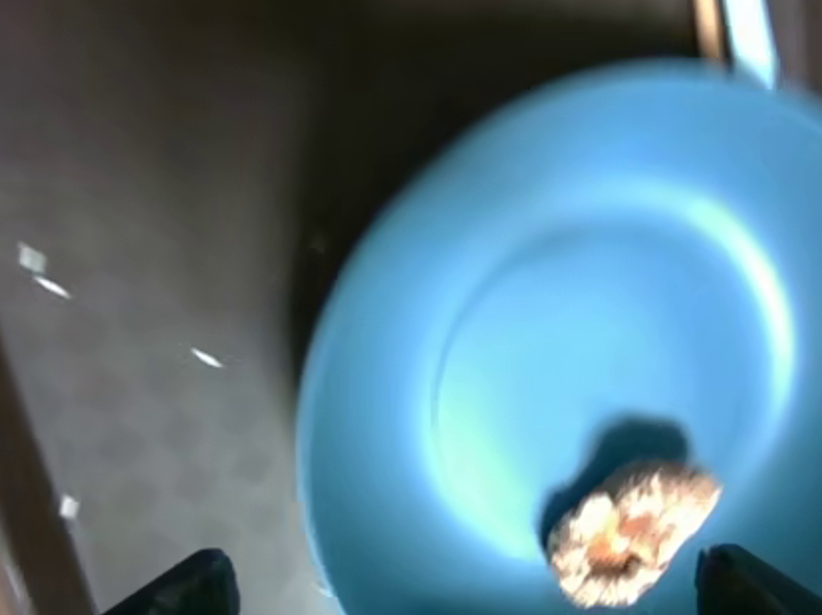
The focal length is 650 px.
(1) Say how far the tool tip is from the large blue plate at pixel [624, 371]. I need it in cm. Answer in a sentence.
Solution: The large blue plate lies roughly 15.0 centimetres from the fingertips.
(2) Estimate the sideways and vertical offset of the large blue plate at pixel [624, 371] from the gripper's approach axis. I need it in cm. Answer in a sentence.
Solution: To line the gripper up with the large blue plate at pixel [624, 371] in its own frame, it should move 5.6 centimetres to the right and 3.6 centimetres down.
